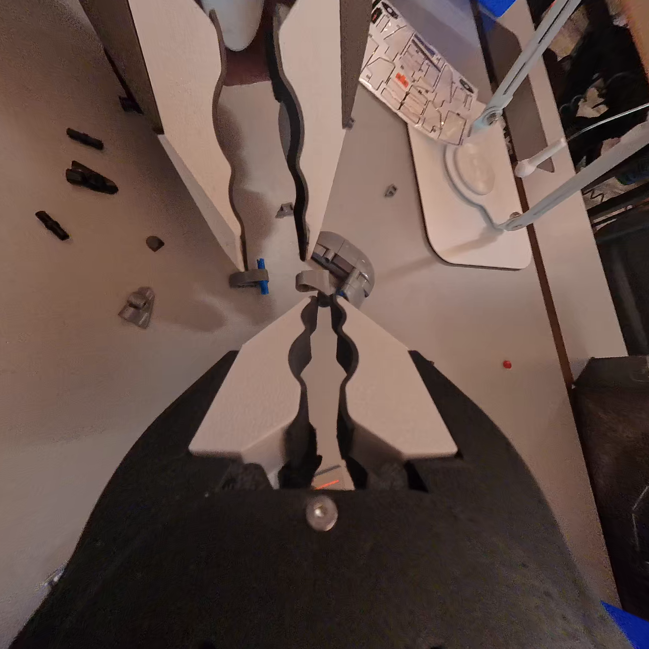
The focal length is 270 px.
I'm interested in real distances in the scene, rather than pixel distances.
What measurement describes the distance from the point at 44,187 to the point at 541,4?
9.253 ft

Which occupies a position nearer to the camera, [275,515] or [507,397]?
[275,515]

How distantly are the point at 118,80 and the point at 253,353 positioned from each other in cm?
21.9

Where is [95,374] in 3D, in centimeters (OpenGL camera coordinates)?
(-12.2, -2.7, -14.5)

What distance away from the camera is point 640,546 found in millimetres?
270

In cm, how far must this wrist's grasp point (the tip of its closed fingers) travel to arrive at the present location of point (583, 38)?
271.9

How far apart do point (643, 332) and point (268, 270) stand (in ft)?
4.164

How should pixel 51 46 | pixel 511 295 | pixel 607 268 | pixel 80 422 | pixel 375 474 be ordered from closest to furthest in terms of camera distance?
pixel 375 474, pixel 80 422, pixel 51 46, pixel 511 295, pixel 607 268

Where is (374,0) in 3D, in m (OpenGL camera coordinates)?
(0.055, 0.362, -0.304)

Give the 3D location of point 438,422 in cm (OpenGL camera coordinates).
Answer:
(3.0, -2.5, -7.1)

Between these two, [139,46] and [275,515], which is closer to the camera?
[275,515]

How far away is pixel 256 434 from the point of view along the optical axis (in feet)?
0.220

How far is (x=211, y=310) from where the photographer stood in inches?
6.90

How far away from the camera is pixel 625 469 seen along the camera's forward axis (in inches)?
10.98

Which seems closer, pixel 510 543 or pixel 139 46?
pixel 510 543

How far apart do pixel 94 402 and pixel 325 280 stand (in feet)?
0.449

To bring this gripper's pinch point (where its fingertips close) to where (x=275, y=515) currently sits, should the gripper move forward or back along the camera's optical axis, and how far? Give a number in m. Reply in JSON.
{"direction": "back", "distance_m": 0.103}

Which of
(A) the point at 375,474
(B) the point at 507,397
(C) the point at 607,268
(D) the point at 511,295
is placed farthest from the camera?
(C) the point at 607,268

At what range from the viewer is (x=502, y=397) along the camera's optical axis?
271 mm

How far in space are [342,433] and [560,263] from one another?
44.1cm

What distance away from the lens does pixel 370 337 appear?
10.1 cm

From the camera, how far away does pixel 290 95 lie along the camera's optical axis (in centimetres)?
11.1

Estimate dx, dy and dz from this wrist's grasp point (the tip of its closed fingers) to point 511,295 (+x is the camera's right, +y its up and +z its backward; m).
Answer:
(0.211, 0.018, -0.156)

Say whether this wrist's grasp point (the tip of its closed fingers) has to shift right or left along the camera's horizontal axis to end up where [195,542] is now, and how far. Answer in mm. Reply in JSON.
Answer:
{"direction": "left", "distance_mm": 22}

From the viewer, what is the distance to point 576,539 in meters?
0.275

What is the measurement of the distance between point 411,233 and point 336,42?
178 millimetres

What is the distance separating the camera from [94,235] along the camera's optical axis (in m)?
0.157
